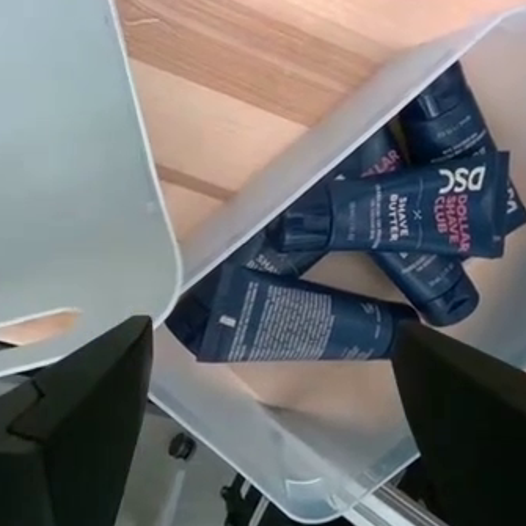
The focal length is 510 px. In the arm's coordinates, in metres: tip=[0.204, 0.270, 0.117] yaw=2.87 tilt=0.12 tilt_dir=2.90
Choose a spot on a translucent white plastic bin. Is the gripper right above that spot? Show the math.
Translucent white plastic bin: at (321, 446)
Spot straight below the gripper: (232, 235)
Offset right in the picture ≈ 0.051 m
Offset up in the picture ≈ -0.129 m
Picture right, in the arm's axes = (cos(yaw), sin(yaw)) = (cos(2.87), sin(2.87)) = (-0.963, 0.268)
Picture up, in the arm's axes = (-sin(yaw), cos(yaw)) = (-0.268, -0.963)
Move = offset right · picture right + offset up · picture up = 0.051 · (-0.963, 0.268) + (-0.129) · (-0.268, -0.963) = (-0.015, 0.138) m
Goal = tip + move = (0.204, 0.270) + (-0.015, 0.138) = (0.189, 0.408) m
Length of the move = √((-0.015)² + 0.138²) = 0.139 m
Lined up (within 0.02 m)? 0.139 ≥ 0.02, so no
